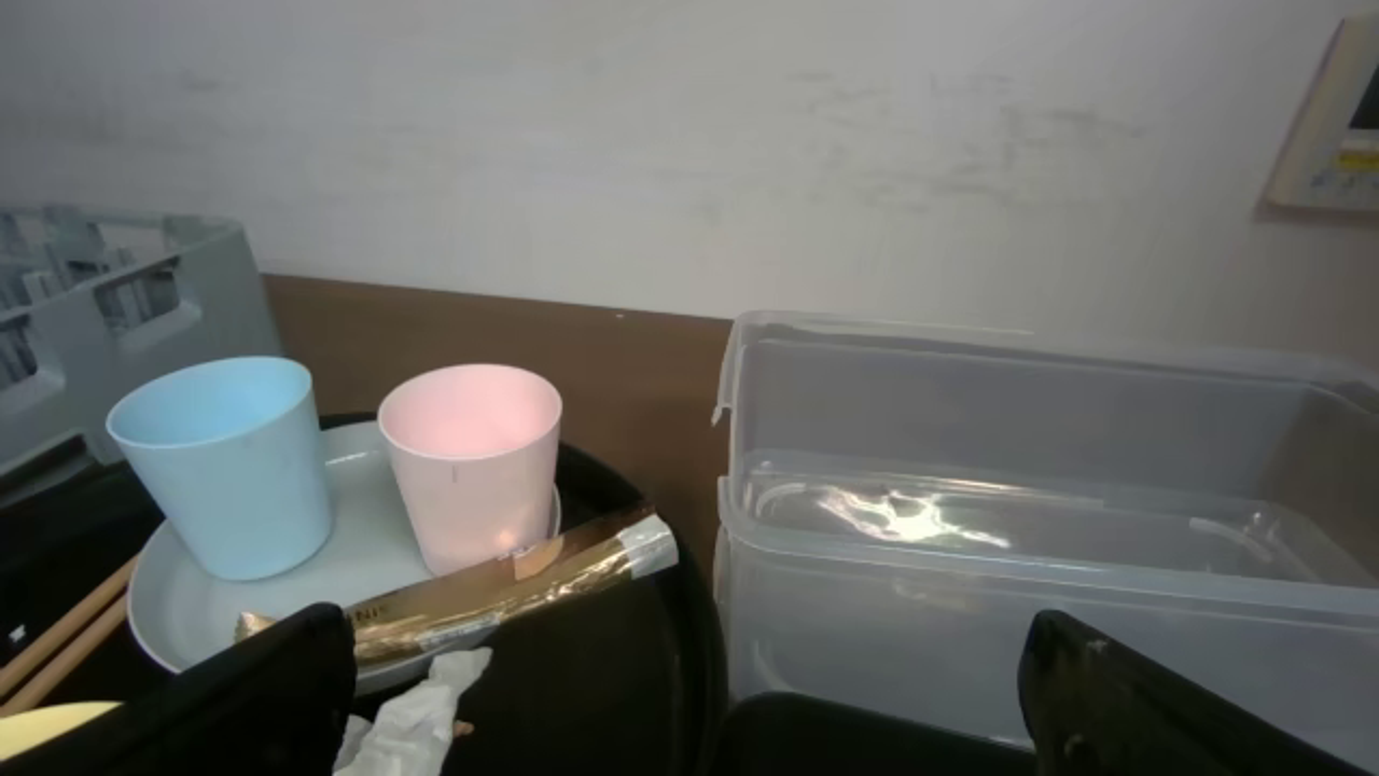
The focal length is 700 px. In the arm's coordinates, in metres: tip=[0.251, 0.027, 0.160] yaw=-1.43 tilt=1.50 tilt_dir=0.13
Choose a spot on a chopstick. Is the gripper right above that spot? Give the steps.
Chopstick: at (93, 606)
Going straight down, the gripper lands: below the image
Offset right in the image ≈ -0.253 m
Offset up in the image ≈ 0.154 m
Image right, in the arm's axes = (cos(yaw), sin(yaw)) = (cos(-1.43), sin(-1.43)) = (0.140, -0.990)
Image up, in the arm's axes = (-sin(yaw), cos(yaw)) = (0.990, 0.140)
Move = offset right · image right + offset up · image up = -0.253 · (0.140, -0.990) + 0.154 · (0.990, 0.140) = (0.117, 0.272) m
Goal = tip + move = (0.251, 0.027) + (0.117, 0.272) = (0.368, 0.299) m
Distance to move = √(0.117² + 0.272²) = 0.296 m
Lined up (within 0.02 m)? 0.296 ≥ 0.02, so no
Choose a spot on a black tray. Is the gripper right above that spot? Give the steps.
Black tray: at (600, 690)
Going straight down, the gripper lands: below the image
Offset right in the image ≈ -0.027 m
Offset up in the image ≈ 0.122 m
Image right, in the arm's axes = (cos(yaw), sin(yaw)) = (cos(-1.43), sin(-1.43)) = (0.140, -0.990)
Image up, in the arm's axes = (-sin(yaw), cos(yaw)) = (0.990, 0.140)
Move = offset right · image right + offset up · image up = -0.027 · (0.140, -0.990) + 0.122 · (0.990, 0.140) = (0.117, 0.044) m
Goal = tip + move = (0.251, 0.027) + (0.117, 0.044) = (0.368, 0.071) m
Distance to move = √(0.117² + 0.044²) = 0.125 m
Lined up (within 0.02 m)? 0.125 ≥ 0.02, so no
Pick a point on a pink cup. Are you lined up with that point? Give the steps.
Pink cup: at (470, 417)
Going straight down, the gripper lands: below the image
Offset right in the image ≈ -0.098 m
Offset up in the image ≈ 0.219 m
Image right, in the arm's axes = (cos(yaw), sin(yaw)) = (cos(-1.43), sin(-1.43)) = (0.140, -0.990)
Image up, in the arm's axes = (-sin(yaw), cos(yaw)) = (0.990, 0.140)
Move = offset right · image right + offset up · image up = -0.098 · (0.140, -0.990) + 0.219 · (0.990, 0.140) = (0.203, 0.128) m
Goal = tip + move = (0.251, 0.027) + (0.203, 0.128) = (0.454, 0.155) m
Distance to move = √(0.203² + 0.128²) = 0.240 m
Lined up (within 0.02 m)? 0.240 ≥ 0.02, so no
